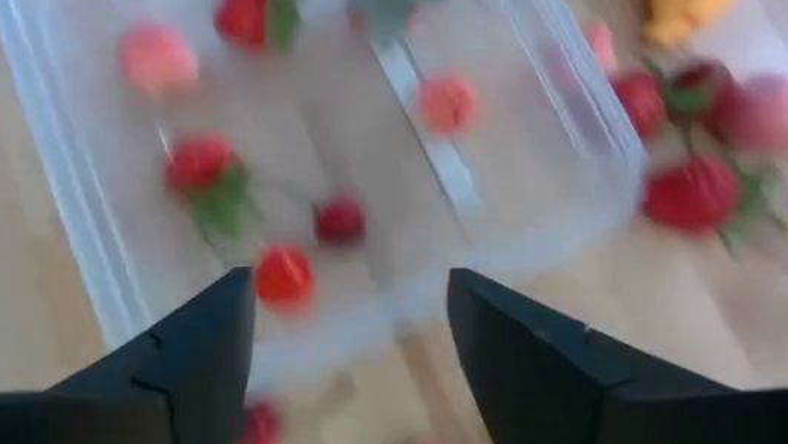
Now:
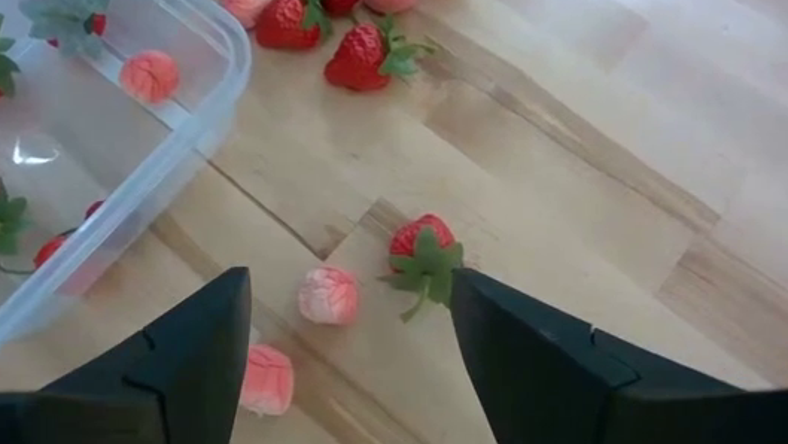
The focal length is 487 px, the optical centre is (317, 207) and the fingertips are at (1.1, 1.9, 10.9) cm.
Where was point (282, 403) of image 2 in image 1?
out of view
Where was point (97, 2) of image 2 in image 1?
out of view
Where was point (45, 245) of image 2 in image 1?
[269, 248]
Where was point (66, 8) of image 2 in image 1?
out of view
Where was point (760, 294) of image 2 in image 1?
out of view
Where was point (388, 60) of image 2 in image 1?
[732, 216]
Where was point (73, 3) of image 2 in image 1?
out of view
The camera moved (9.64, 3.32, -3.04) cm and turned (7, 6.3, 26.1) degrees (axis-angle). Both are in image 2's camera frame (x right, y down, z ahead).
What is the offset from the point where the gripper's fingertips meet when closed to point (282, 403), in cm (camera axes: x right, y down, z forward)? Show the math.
Same point in image 1: out of view, so can't triangulate
Estimated depth ≈ 19.4 cm
Right of the camera = (x − centre x) × depth / focal length = (282 − 317) × 19.4 / 487 = -1.4 cm
Down from the camera = (y − centre y) × depth / focal length = (403 − 207) × 19.4 / 487 = 7.8 cm
Offset = (right, down, depth) − fingertips = (-1.4, 7.8, 19.4) − (1.1, 1.9, 10.9) = (-2.5, 5.9, 8.5) cm
Between the fingers? no
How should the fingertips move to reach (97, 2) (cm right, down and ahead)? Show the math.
Same point in image 1: out of view, so can't triangulate
Estimated depth ≈ 24.5 cm
Right of the camera ≈ -11.2 cm
Down from the camera ≈ -10.4 cm
Offset = (right, down, depth) − fingertips = (-11.2, -10.4, 24.5) − (1.1, 1.9, 10.9) = (-12.3, -12.3, 13.6) cm
Between the fingers? no
